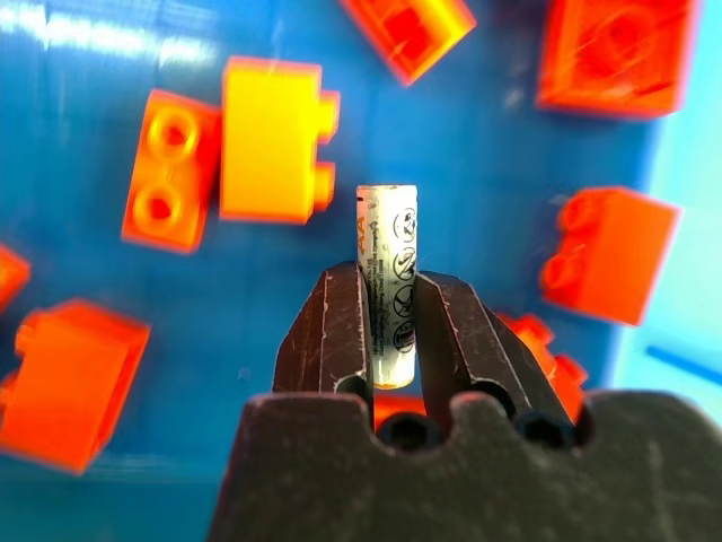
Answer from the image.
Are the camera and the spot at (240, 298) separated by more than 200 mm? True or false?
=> False.
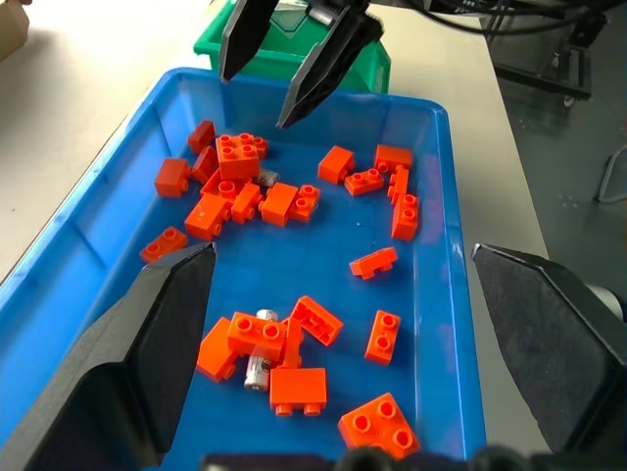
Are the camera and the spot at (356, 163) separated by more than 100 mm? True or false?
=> True.
